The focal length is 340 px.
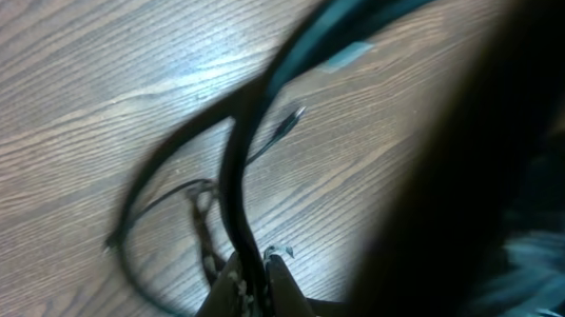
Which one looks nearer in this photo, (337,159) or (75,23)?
(75,23)

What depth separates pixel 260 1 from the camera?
37.1 cm

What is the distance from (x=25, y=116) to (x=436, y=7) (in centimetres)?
47.9

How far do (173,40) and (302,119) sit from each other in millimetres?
163

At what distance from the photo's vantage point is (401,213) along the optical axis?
0.432 meters

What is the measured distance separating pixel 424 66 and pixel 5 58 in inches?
17.99

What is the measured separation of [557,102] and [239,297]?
1.891 feet

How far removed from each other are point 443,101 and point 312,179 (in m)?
0.197

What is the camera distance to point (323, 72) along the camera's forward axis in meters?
0.395

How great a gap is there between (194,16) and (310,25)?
0.130m

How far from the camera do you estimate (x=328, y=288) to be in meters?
0.413

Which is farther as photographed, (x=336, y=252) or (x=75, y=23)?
(x=336, y=252)

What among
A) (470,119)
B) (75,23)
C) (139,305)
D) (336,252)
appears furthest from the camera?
(470,119)

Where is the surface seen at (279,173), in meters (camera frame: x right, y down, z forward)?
(-0.004, 0.016, 0.389)

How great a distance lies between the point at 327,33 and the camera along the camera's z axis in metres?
0.395

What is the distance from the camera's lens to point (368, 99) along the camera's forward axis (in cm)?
41.2

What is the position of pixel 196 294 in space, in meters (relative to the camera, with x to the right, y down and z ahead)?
(-0.094, 0.148, 0.372)

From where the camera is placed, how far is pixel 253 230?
38.5cm

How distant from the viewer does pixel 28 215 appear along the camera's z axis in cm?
32.3

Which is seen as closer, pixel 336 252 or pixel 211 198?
pixel 211 198

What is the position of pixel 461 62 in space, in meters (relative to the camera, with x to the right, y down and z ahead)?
(0.226, -0.122, 0.442)

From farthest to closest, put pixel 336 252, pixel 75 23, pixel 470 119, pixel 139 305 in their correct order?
pixel 470 119, pixel 336 252, pixel 139 305, pixel 75 23

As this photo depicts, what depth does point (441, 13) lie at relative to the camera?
16.95 inches
